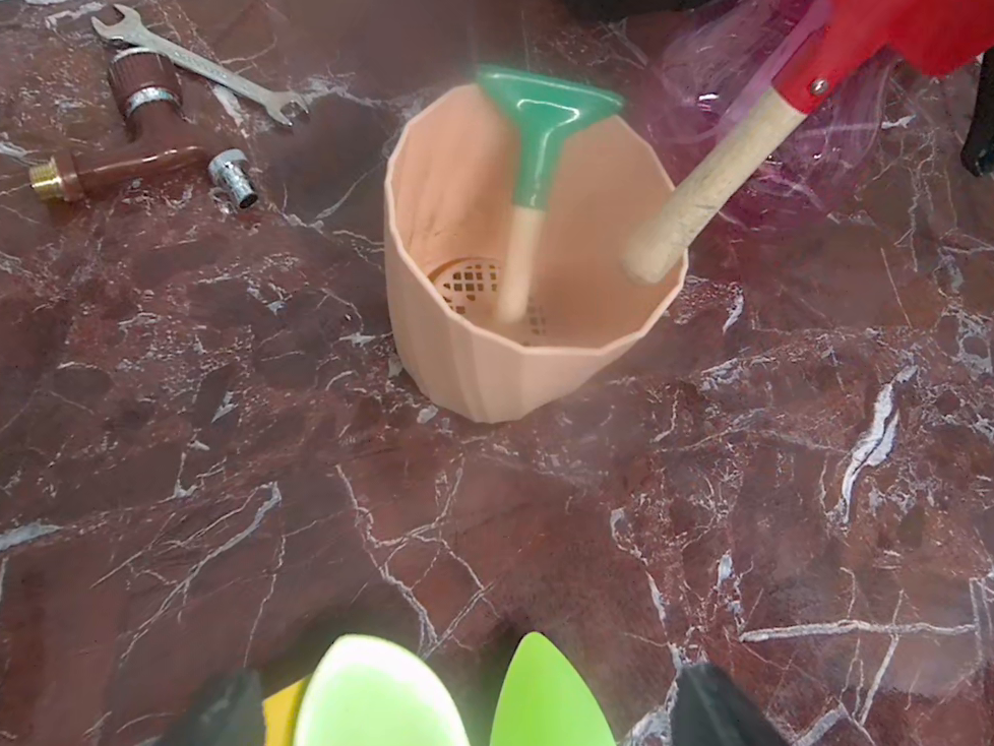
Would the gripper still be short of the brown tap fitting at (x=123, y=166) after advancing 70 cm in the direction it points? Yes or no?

No.

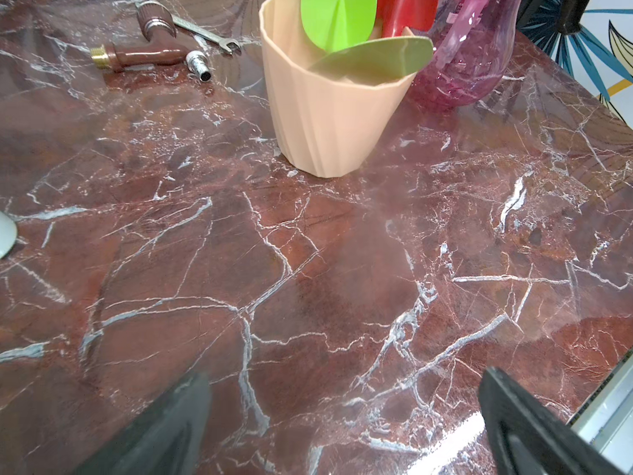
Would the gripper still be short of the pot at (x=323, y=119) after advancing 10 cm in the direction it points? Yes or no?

Yes.

